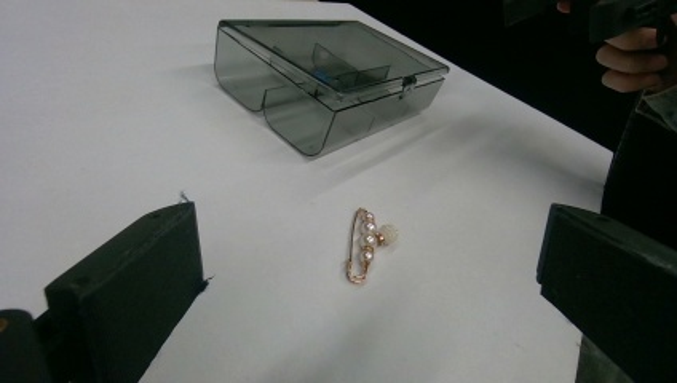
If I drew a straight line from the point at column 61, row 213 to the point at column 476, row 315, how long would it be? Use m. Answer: 0.220
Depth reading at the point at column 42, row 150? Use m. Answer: 0.182
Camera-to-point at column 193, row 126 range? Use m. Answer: 0.237
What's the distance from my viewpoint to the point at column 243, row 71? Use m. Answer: 0.258
